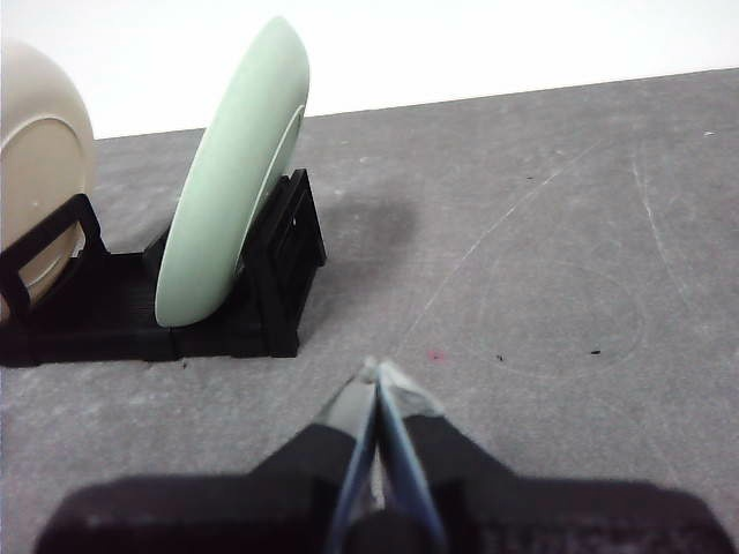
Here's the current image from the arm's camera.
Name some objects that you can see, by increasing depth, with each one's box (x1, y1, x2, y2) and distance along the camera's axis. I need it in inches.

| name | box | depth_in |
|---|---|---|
| green plate | [155, 17, 309, 327] | 9.8 |
| beige plate | [0, 39, 94, 301] | 13.6 |

